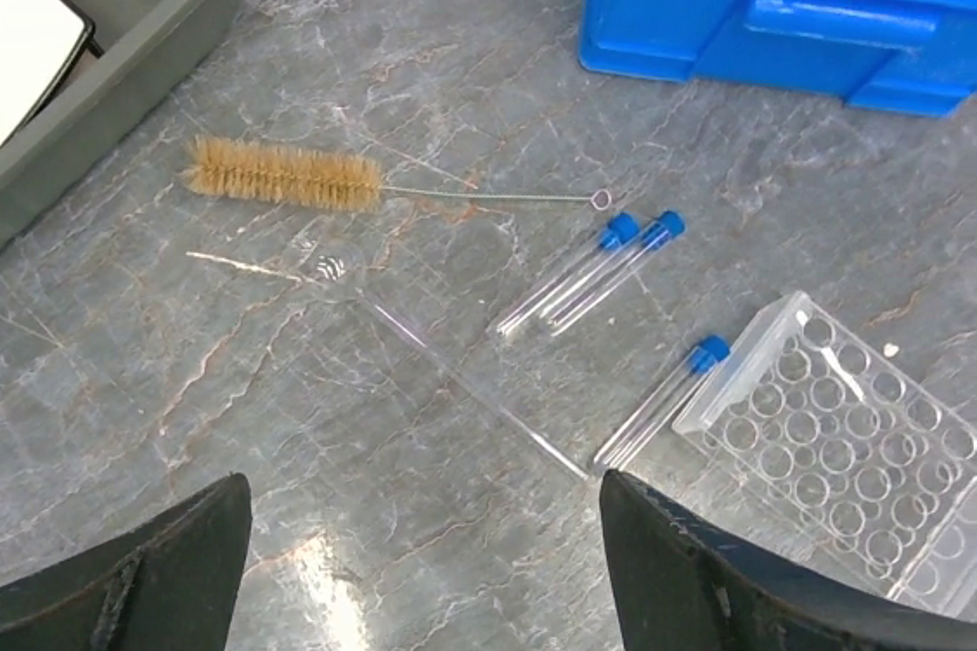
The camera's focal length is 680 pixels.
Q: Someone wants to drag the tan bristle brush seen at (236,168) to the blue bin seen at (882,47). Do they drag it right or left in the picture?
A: Right
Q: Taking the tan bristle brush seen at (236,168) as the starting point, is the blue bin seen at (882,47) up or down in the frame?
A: Up
